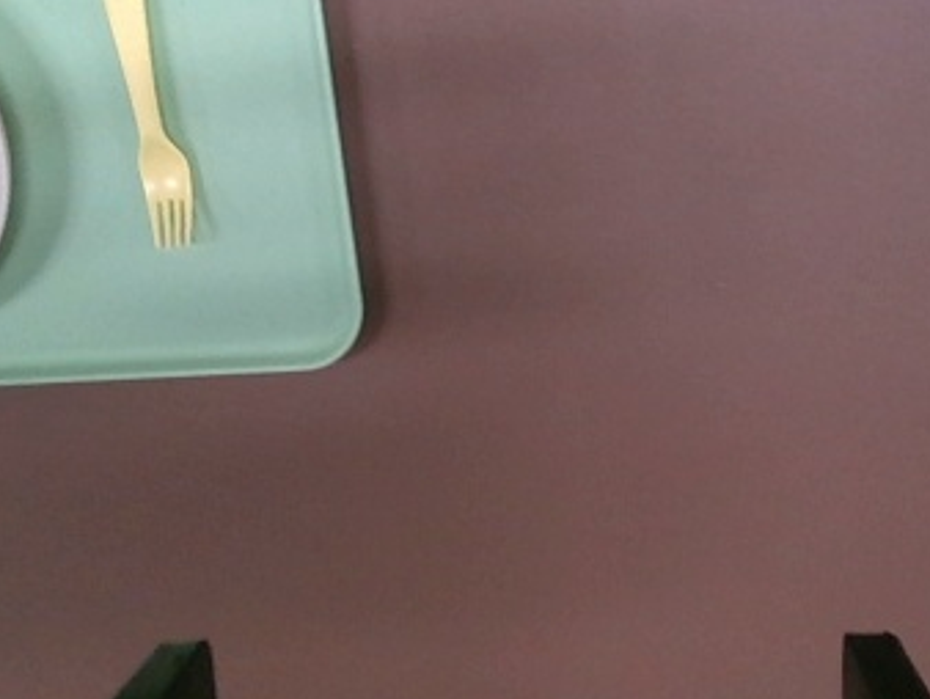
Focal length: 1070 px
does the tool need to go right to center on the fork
No
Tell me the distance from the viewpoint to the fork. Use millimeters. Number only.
526
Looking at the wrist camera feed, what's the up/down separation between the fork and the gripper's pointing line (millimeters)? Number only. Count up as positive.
66
